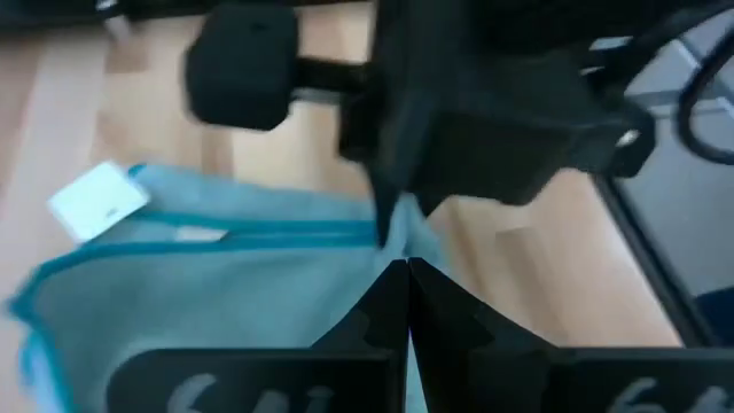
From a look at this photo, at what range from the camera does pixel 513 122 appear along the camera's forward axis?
9.3 cm

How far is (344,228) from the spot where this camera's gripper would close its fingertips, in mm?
112

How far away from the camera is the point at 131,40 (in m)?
0.285

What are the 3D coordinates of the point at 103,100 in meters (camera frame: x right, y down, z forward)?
(-0.186, -0.076, 0.256)

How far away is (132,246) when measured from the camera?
0.206 m

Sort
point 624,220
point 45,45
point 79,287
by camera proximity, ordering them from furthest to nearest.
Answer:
point 45,45
point 624,220
point 79,287

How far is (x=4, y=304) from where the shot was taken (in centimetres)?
19.0

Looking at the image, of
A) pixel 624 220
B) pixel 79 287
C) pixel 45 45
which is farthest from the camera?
pixel 45 45

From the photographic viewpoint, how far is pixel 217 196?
8.77 inches

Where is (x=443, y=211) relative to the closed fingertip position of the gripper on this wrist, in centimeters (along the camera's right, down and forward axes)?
(3.5, -1.8, 12.2)

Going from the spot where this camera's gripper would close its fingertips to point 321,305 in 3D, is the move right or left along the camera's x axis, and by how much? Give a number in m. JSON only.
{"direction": "left", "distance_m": 0.036}

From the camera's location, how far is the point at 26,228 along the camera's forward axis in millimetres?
210

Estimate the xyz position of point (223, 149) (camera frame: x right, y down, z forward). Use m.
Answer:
(-0.097, -0.039, 0.243)

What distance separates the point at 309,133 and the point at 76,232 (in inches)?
5.77

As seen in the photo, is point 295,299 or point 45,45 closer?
point 295,299

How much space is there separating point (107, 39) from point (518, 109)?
326 mm

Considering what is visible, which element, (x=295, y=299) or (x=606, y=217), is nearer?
(x=295, y=299)

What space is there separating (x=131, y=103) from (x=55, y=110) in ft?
0.159

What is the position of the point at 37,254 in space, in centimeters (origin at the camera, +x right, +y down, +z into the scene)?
(-18.5, 2.5, 20.3)

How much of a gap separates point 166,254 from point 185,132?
0.087 metres

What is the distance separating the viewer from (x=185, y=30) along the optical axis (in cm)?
29.4

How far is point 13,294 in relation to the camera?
0.631ft

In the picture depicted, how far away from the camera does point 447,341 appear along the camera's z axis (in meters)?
0.065

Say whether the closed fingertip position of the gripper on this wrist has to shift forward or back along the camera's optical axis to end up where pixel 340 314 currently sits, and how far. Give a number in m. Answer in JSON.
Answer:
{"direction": "forward", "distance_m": 0.088}

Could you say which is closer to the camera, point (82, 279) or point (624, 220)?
point (82, 279)

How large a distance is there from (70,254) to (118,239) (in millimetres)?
24

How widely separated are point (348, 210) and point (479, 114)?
0.140 m
